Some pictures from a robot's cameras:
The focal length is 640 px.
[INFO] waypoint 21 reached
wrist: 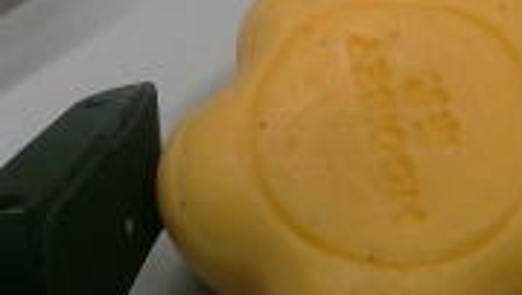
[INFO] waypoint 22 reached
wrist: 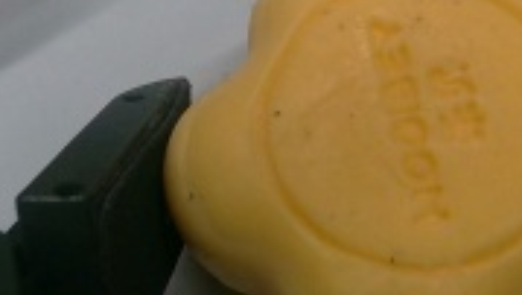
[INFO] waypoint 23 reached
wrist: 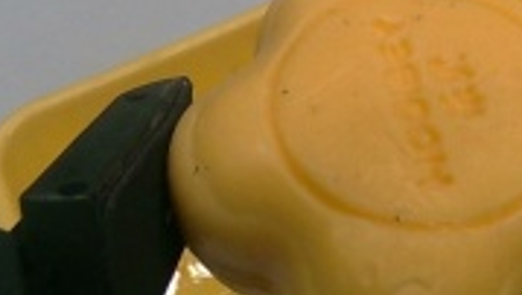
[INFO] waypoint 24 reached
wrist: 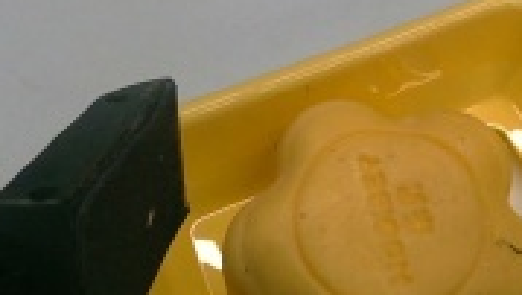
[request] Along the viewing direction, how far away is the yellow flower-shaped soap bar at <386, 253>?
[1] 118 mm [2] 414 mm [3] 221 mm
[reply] 1
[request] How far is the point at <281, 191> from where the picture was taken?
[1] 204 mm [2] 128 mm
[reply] 2
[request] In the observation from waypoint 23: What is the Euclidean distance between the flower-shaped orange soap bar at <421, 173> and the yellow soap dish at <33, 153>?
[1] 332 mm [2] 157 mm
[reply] 2
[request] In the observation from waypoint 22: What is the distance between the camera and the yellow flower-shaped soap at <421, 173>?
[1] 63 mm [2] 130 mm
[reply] 1
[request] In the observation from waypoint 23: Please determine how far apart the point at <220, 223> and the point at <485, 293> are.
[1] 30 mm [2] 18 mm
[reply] 1
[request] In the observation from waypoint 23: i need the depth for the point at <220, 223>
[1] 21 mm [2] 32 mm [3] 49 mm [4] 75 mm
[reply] 4
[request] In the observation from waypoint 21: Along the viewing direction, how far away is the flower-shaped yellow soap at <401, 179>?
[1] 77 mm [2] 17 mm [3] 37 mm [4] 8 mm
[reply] 1
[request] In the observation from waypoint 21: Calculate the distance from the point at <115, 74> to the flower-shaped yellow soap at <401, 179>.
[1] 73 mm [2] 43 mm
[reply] 1
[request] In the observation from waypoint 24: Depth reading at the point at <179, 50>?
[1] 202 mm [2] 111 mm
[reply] 1
